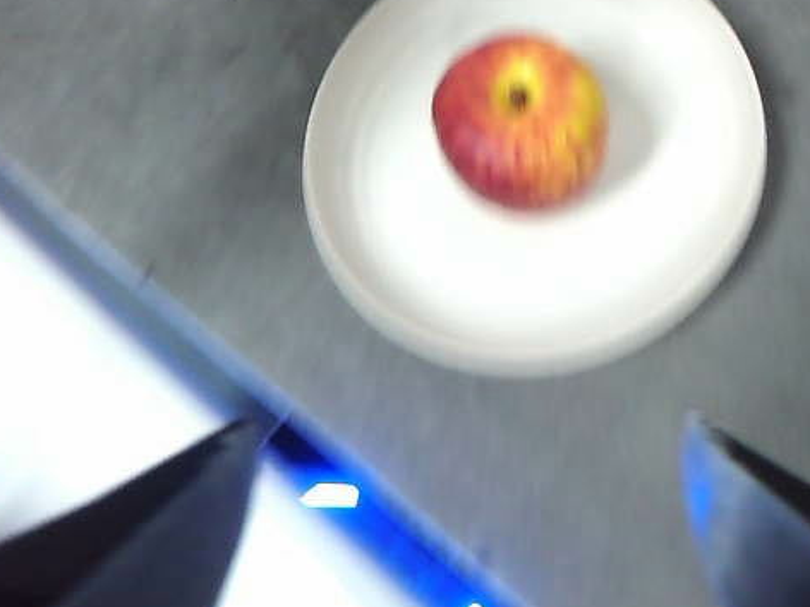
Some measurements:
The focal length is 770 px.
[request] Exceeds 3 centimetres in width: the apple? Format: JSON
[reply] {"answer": true}
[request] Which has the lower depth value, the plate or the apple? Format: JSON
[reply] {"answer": "apple"}
